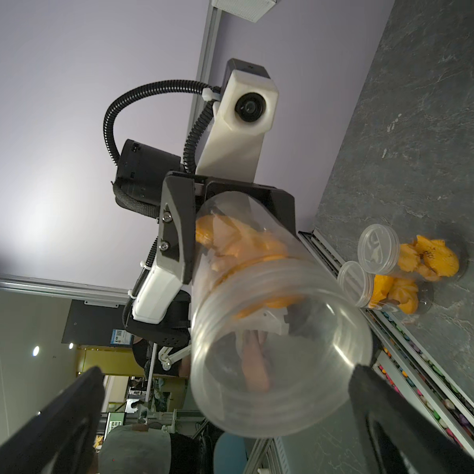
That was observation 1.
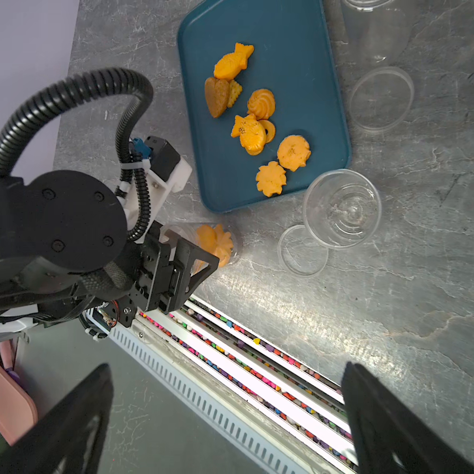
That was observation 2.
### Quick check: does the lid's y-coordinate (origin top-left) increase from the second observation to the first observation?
Yes.

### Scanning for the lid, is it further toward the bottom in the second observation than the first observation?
No.

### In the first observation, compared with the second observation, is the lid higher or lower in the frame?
Lower.

